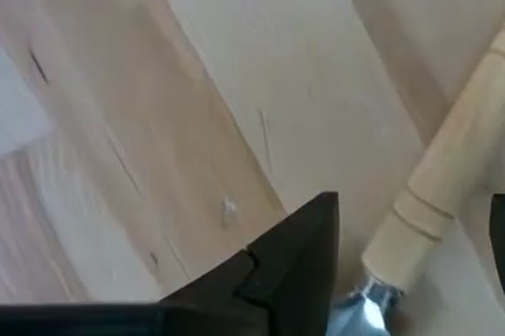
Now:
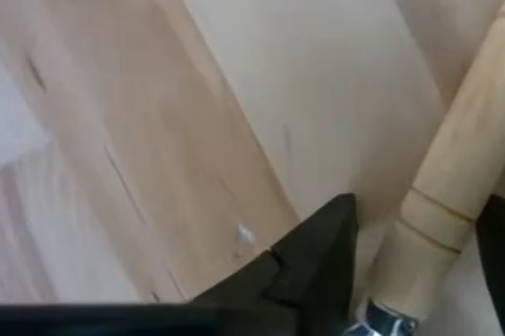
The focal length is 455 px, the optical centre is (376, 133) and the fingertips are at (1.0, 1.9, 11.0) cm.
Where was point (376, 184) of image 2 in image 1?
[345, 165]
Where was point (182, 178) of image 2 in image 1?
[174, 160]
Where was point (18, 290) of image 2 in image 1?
[36, 256]
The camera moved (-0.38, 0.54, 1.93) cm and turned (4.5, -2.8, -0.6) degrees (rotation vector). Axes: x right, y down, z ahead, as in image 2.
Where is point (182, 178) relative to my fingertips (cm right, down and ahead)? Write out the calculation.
In image 1: (174, 160)
Lens distortion: small
Corrected for the turn = (174, 160) rotated by (-4.5, 2.8, 0.6) degrees = (198, 193)
Parallax in x = 198 − 182 = 16 px
Pixels from centre = 198 − 376 = -178 px
Depth = (focal length × move right − pixels from centre × move ahead) ÷ parallax = (455 × (-0.38) − (-178) × 1.93) ÷ 16 = (-172.9 − (-343.54)) ÷ 16 = 170.64 ÷ 16 = 10.7 cm
Right of the camera = (x − centre x) × depth ÷ focal length = (182 − 376) × 10.7 ÷ 455 = -4.6 cm
Down from the camera = (y − centre y) × depth ÷ focal length = (178 − 133) × 10.7 ÷ 455 = 1.1 cm
Offset = (right, down, depth) − fingertips = (-4.6, 1.1, 10.7) − (1.0, 1.9, 11.0) = (-5.6, -0.8, -0.3) cm
Is that point where the fingertips would close? no
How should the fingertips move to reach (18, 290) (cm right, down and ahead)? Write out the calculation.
In image 1: (36, 256)
Lens distortion: small
Corrected for the turn = (36, 256) rotated by (-4.5, 2.8, 0.6) degrees = (61, 287)
Parallax in x = 61 − 18 = 43 px
Pixels from centre = 61 − 376 = -315 px
Depth = (focal length × move right − pixels from centre × move ahead) ÷ parallax = (455 × (-0.38) − (-315) × 1.93) ÷ 43 = (-172.9 − (-607.95)) ÷ 43 = 435.05 ÷ 43 = 10.1 cm
Right of the camera ≈ -8.1 cm
Down from the camera ≈ 3.5 cm
Offset = (right, down, depth) − fingertips = (-8.1, 3.5, 10.1) − (1.0, 1.9, 11.0) = (-9.1, 1.6, -0.9) cm
Is that point where the fingertips would close? no
